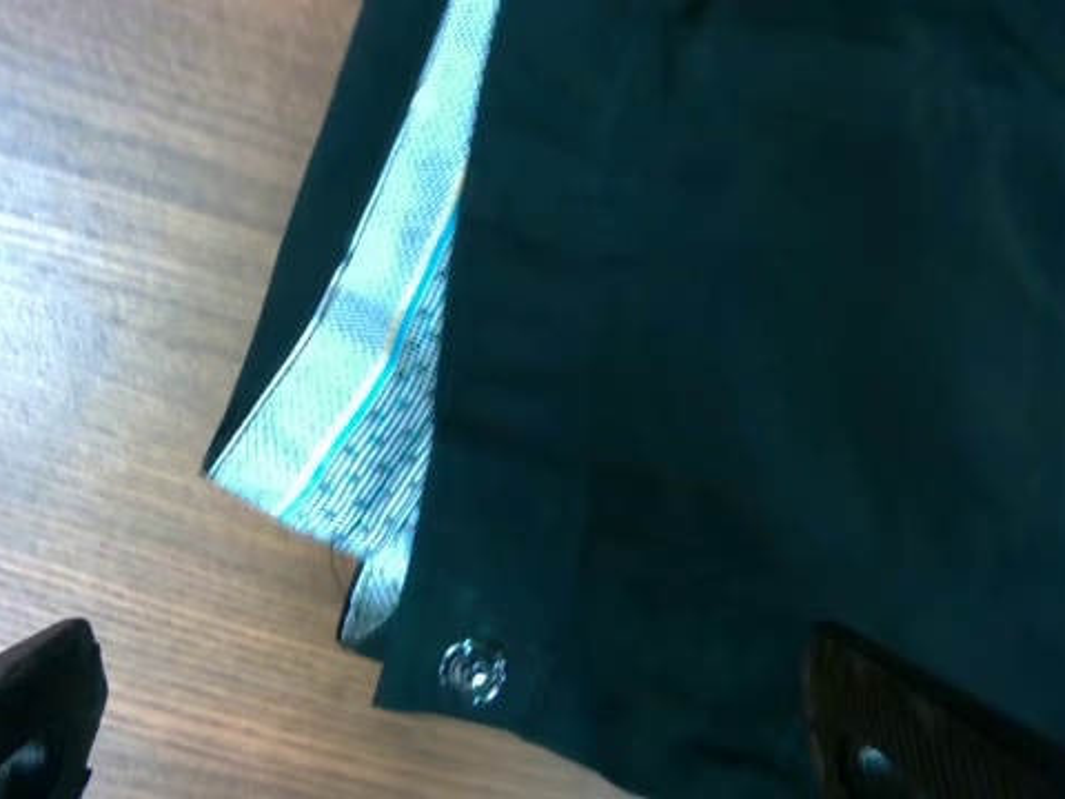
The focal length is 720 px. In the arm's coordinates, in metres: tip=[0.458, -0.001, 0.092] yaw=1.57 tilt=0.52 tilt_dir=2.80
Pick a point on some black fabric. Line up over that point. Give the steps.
Black fabric: at (802, 400)
Where the gripper would land: (381, 536)
Offset right in the image ≈ 0.124 m
Offset up in the image ≈ 0.039 m
Image right, in the arm's axes = (cos(yaw), sin(yaw)) = (cos(1.57), sin(1.57)) = (0.001, 1.000)
Image up, in the arm's axes = (-sin(yaw), cos(yaw)) = (-1.000, 0.001)
Move = offset right * image right + offset up * image up = 0.124 * (0.001, 1.000) + 0.039 * (-1.000, 0.001) = (-0.039, 0.124) m
New position = tip + move = (0.458, -0.001) + (-0.039, 0.124) = (0.419, 0.123) m
Length of the move = sqrt((-0.039)^2 + 0.124^2) = 0.130 m
Lined up already (within 0.02 m)? 0.130 >= 0.02, so no
